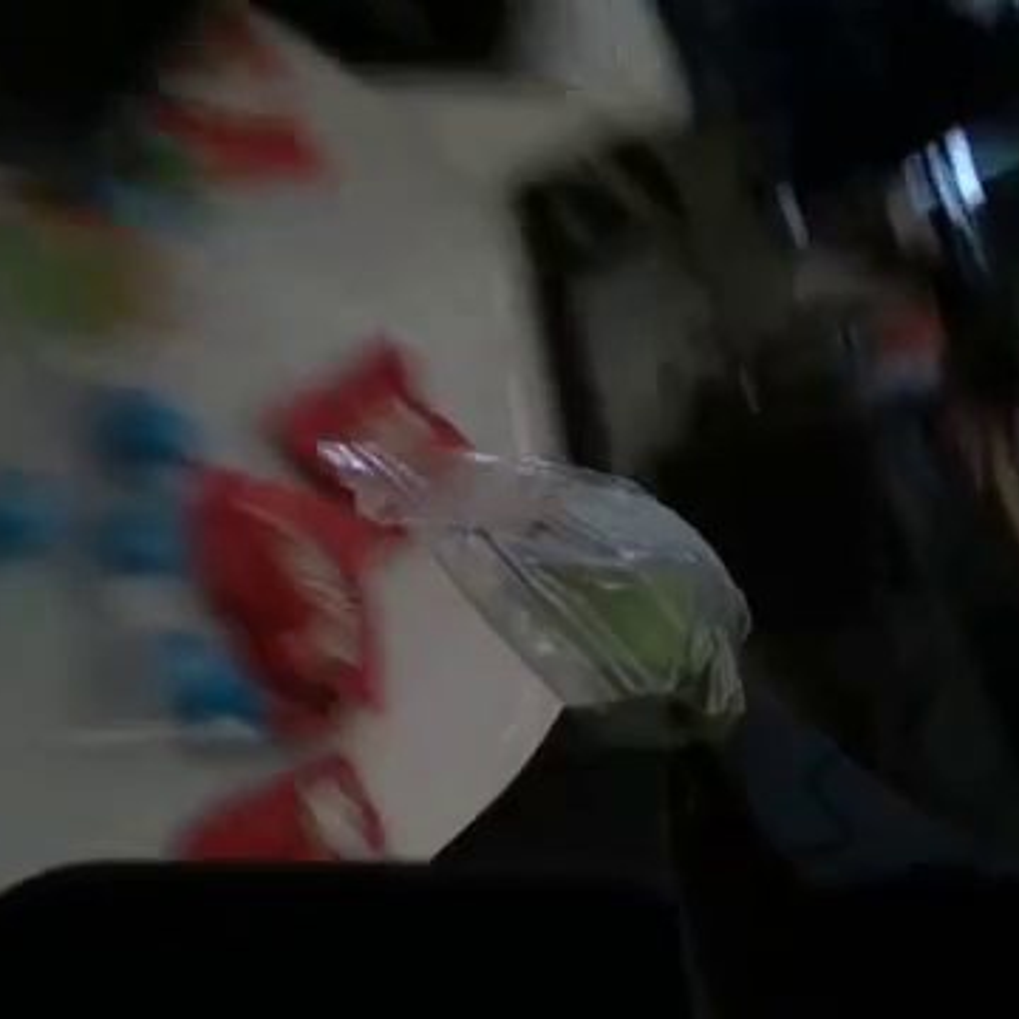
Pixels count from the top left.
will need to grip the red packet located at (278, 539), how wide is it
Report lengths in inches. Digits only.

2.1

